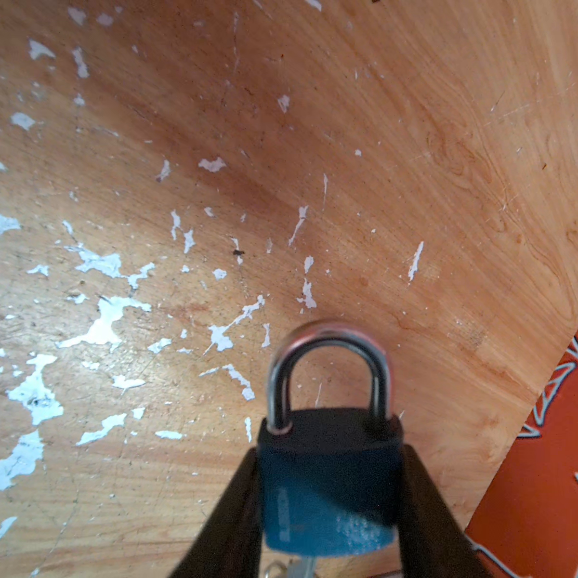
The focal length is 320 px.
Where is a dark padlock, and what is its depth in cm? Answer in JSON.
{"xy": [330, 458], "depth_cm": 7.8}
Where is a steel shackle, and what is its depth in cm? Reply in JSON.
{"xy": [321, 334], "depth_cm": 7.7}
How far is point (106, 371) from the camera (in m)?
0.153
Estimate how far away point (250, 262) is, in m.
0.174
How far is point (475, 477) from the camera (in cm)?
43.8
